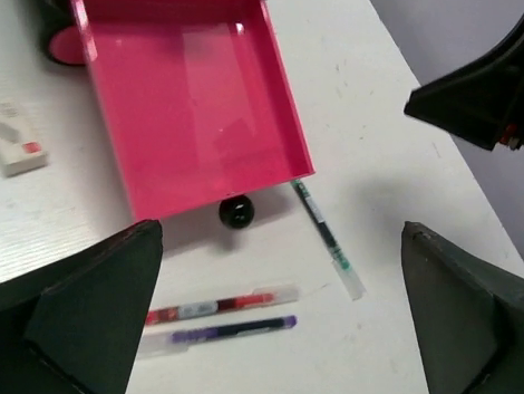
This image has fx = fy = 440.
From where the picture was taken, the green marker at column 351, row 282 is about 445 millimetres away.
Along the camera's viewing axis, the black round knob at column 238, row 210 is 358 millimetres out.
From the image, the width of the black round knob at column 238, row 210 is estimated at 30 millimetres.
